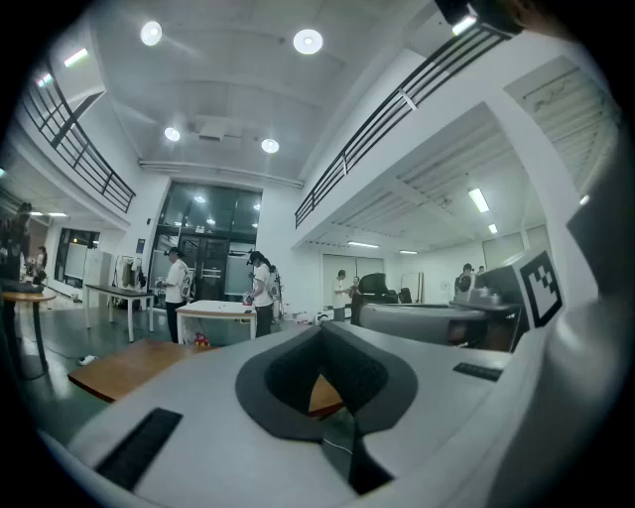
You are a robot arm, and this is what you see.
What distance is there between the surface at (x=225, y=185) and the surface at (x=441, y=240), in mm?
7831
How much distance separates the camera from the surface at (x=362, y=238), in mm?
4468
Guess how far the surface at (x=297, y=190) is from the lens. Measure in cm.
543.0
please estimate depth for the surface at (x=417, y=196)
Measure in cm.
214.3
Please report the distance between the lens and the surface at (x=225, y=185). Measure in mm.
4423
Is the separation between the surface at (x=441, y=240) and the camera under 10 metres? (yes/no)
Yes.
